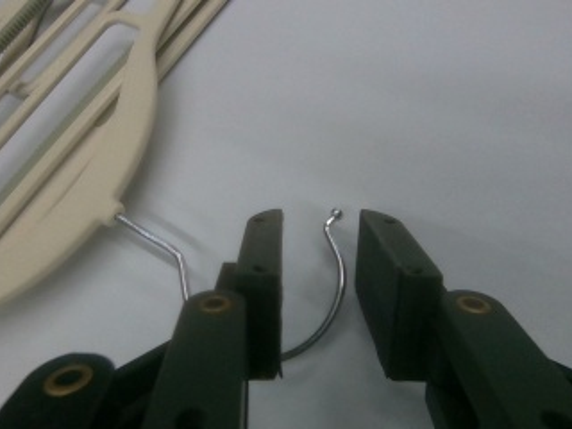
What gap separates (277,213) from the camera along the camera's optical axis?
0.330 ft

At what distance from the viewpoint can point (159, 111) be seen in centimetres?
15.8

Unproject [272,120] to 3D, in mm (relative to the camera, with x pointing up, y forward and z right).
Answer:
(35, 144, -5)

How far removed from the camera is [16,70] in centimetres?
18.6

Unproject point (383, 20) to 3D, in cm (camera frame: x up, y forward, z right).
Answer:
(7.6, 15.2, 3.8)

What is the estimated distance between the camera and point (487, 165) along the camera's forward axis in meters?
0.119

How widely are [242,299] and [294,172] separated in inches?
2.76

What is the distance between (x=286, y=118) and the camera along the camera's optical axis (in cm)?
14.3

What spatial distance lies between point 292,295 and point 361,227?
38mm

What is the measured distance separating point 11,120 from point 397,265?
0.183 m

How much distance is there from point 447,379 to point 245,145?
10.3 cm

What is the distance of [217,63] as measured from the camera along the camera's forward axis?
0.162 m

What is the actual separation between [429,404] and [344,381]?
3.6cm

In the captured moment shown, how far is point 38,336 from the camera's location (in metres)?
0.130

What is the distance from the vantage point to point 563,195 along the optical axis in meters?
0.111

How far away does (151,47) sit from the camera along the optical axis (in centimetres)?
16.4

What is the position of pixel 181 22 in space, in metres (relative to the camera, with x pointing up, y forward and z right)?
(0.086, 0.173, -0.047)

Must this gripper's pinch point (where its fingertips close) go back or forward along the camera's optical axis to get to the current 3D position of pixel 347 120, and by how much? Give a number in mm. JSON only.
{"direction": "forward", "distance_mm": 25}

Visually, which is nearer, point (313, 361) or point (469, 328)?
point (469, 328)

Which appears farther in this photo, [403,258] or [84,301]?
[84,301]

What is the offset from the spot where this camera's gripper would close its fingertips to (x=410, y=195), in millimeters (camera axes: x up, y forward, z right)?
(12, 9, 30)

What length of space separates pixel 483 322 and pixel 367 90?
0.329ft

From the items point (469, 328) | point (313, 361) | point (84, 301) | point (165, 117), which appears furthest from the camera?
point (165, 117)

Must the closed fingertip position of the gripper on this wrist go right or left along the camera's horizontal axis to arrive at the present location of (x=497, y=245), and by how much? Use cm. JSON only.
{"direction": "right", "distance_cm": 5.1}

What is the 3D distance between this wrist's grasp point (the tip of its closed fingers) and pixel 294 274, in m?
0.015

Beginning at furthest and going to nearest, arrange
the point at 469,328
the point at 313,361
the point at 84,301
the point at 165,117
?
the point at 165,117
the point at 84,301
the point at 313,361
the point at 469,328

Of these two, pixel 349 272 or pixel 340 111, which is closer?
pixel 349 272
